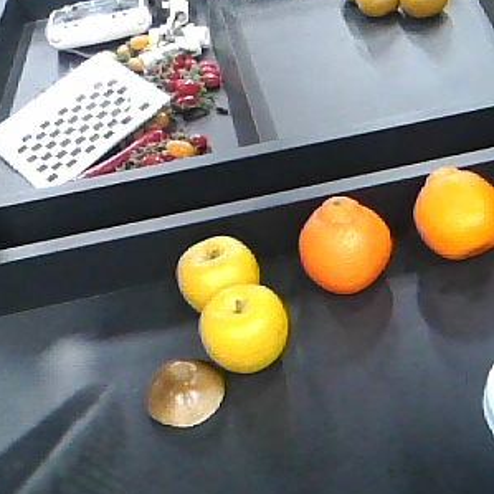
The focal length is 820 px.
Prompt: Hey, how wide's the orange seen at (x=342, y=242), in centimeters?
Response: roughly 8.9 cm

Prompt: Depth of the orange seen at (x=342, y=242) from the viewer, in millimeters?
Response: roughly 781 mm

